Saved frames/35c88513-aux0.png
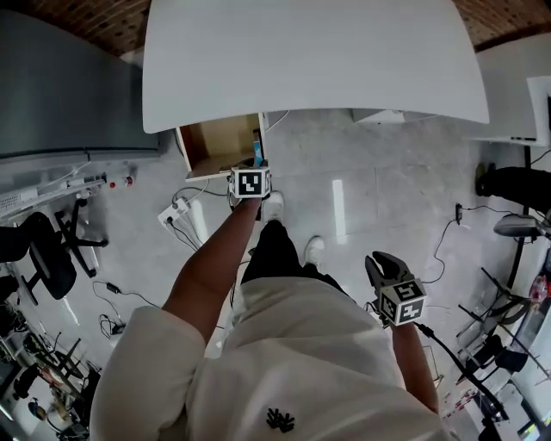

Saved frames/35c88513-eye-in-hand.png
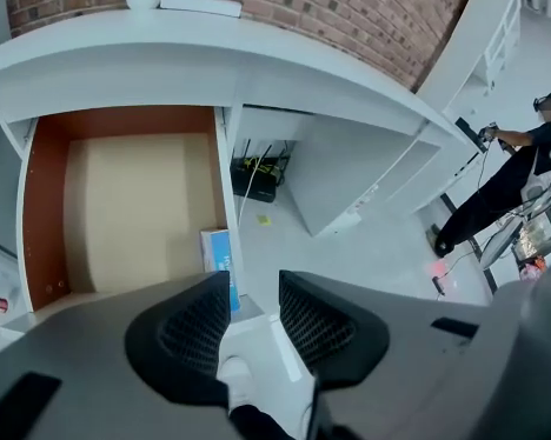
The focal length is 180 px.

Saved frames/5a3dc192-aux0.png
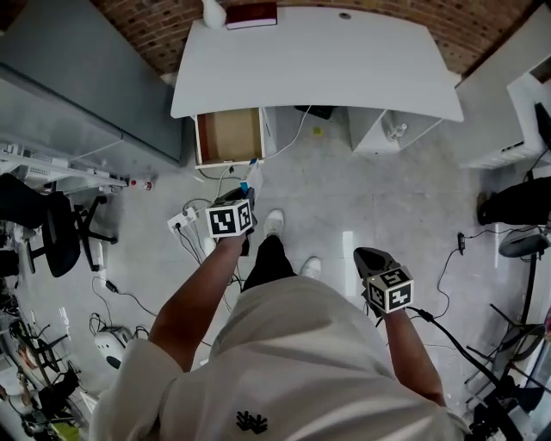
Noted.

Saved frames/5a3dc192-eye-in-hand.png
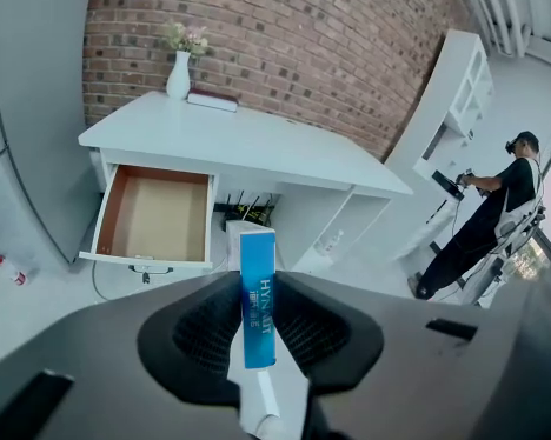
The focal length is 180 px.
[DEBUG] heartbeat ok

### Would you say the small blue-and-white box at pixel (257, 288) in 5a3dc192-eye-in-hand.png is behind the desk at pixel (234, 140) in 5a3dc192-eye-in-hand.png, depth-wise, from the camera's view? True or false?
False.

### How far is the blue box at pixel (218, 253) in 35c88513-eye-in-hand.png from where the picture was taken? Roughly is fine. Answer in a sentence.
The camera is separated from the blue box at pixel (218, 253) in 35c88513-eye-in-hand.png by 19 centimetres.

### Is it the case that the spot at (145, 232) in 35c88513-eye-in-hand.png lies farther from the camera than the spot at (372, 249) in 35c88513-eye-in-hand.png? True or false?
False.

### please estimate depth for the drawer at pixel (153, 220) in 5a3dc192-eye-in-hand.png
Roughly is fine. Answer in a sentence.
Seen from the camera, the drawer at pixel (153, 220) in 5a3dc192-eye-in-hand.png lies at a depth of 52 centimetres.

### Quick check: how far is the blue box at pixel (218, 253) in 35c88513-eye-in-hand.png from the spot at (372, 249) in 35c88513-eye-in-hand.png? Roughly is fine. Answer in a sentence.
The spot at (372, 249) in 35c88513-eye-in-hand.png lies at a distance from the blue box at pixel (218, 253) in 35c88513-eye-in-hand.png of about 118 centimetres.

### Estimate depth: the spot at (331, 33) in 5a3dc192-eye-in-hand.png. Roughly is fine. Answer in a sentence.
Relative to the camera, the spot at (331, 33) in 5a3dc192-eye-in-hand.png sits at a depth of 67 centimetres.

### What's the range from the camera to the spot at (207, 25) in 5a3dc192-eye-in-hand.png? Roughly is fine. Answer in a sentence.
The spot at (207, 25) in 5a3dc192-eye-in-hand.png has a depth from the camera of 49 centimetres.

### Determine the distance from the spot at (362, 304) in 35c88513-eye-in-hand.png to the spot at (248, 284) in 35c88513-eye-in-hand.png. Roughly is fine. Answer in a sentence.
A straight line from the spot at (362, 304) in 35c88513-eye-in-hand.png to the spot at (248, 284) in 35c88513-eye-in-hand.png would be 78 centimetres long.

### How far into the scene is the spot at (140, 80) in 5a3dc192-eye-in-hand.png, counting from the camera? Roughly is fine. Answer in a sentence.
Measured from the camera, the spot at (140, 80) in 5a3dc192-eye-in-hand.png is 58 centimetres away.

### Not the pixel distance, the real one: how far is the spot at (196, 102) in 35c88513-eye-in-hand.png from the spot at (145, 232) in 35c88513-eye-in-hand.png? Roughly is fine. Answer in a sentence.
A straight line from the spot at (196, 102) in 35c88513-eye-in-hand.png to the spot at (145, 232) in 35c88513-eye-in-hand.png would be 24 centimetres long.

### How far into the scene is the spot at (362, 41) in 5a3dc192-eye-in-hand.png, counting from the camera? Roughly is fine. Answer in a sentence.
From the lens, the spot at (362, 41) in 5a3dc192-eye-in-hand.png is about 74 centimetres away.

